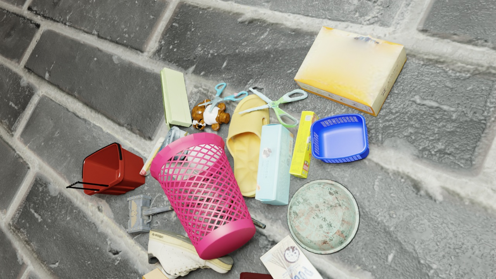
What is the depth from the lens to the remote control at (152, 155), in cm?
101.2
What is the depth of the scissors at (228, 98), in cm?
94.7
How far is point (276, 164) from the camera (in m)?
0.776
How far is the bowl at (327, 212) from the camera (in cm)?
74.0
